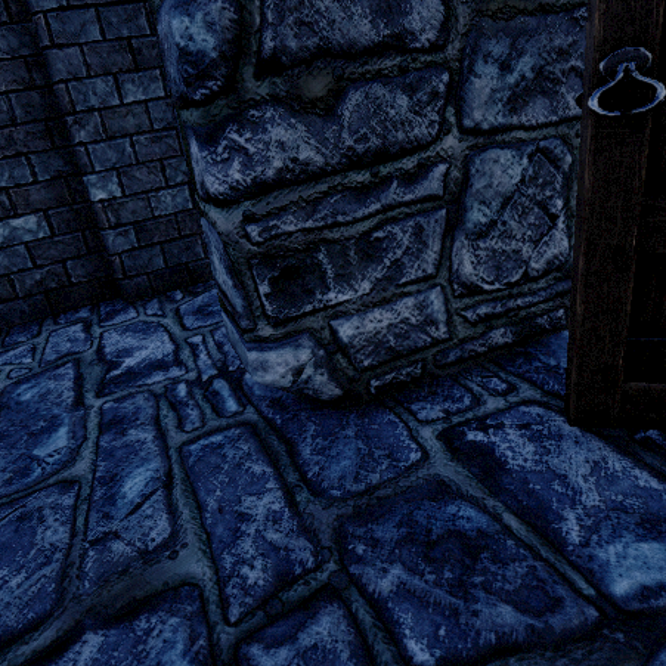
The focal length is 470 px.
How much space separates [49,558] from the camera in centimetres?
138

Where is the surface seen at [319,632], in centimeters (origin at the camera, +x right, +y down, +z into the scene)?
(-4, 68, 114)

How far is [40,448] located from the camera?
1.87 m

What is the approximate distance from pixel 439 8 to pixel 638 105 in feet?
2.13

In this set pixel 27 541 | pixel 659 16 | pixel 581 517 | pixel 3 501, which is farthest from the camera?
pixel 3 501

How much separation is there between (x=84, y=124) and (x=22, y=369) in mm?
1575

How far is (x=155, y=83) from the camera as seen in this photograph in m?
2.88

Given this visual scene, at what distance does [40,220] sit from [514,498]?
3.25 meters

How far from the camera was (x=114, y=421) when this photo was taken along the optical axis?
1.98 metres

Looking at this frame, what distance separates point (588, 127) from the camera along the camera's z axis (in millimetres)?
1231

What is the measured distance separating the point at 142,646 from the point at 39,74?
3.22 m

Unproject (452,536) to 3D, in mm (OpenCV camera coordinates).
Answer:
(307, 533, 1334)

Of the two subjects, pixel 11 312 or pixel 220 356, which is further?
pixel 11 312

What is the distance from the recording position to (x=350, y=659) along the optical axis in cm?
108

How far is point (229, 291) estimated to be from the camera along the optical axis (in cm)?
164

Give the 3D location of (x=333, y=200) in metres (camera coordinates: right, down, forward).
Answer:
(-0.01, -0.43, 1.50)

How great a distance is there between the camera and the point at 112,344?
2.70 m

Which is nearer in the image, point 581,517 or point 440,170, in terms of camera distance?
point 581,517

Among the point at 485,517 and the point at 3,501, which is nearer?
the point at 485,517

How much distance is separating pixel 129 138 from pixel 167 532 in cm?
256

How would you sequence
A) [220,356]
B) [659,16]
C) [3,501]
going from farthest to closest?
[220,356] > [3,501] > [659,16]

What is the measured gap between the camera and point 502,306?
199 cm

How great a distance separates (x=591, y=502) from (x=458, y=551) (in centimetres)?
40
